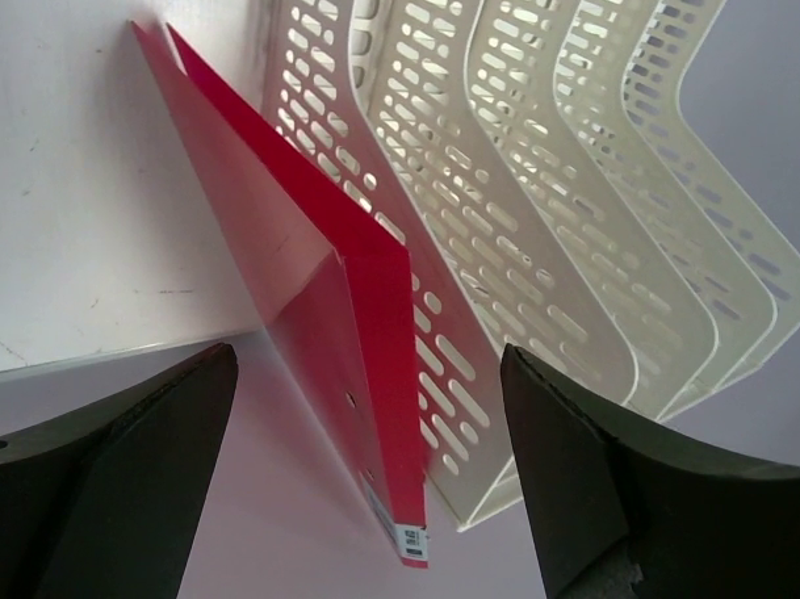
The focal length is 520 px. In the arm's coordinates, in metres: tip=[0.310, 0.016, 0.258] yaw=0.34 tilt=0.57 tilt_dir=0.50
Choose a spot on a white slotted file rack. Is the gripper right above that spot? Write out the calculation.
White slotted file rack: pixel (620, 0)
Where the gripper would land: (177, 92)
Gap right in the picture ≈ 0.330 m
Gap up in the picture ≈ -0.005 m (measured parallel to the ground, though from here the point appears above the landing spot)
Picture right, in the arm's axes = (cos(yaw), sin(yaw)) = (cos(0.34), sin(0.34)) = (0.943, 0.333)
Picture up, in the arm's axes = (-sin(yaw), cos(yaw)) = (-0.333, 0.943)
Move = gap right × picture right + gap up × picture up = 0.330 × (0.943, 0.333) + (-0.005) × (-0.333, 0.943) = (0.313, 0.105) m
Goal = tip + move = (0.310, 0.016) + (0.313, 0.105) = (0.623, 0.121) m
Length of the move = √(0.313² + 0.105²) = 0.330 m
Lined up (within 0.02 m)? 0.330 ≥ 0.02, so no
